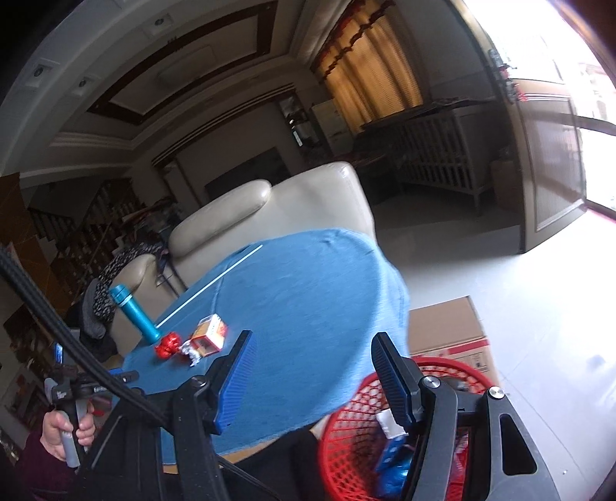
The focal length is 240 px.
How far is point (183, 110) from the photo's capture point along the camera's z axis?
3.129 meters

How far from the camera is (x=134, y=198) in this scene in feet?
12.845

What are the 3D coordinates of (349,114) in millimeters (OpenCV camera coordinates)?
(699, -2946, 3704)

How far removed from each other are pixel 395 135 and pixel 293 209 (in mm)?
1799

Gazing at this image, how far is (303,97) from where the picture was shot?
397.4 centimetres

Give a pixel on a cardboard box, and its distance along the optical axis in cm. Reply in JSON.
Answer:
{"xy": [451, 332], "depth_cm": 46.2}

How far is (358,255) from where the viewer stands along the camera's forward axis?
0.571m

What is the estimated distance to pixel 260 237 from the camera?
3.256 feet

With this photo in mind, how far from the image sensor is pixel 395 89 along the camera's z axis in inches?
86.24

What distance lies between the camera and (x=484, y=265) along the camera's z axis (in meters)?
1.104

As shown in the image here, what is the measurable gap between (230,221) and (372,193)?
2.095 m

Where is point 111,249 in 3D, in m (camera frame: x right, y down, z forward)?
(-3.162, -0.353, 2.727)

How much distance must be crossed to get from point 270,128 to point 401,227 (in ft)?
12.584

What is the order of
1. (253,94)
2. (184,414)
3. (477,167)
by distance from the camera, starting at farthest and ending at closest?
(253,94), (477,167), (184,414)

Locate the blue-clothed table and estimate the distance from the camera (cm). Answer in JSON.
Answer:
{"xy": [308, 293], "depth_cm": 52.9}

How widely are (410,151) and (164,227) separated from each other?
11.874 ft

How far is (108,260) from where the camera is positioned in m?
2.573

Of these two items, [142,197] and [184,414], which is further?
[142,197]

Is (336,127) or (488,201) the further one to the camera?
(336,127)

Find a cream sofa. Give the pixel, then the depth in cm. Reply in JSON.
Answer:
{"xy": [270, 216], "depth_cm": 96.8}
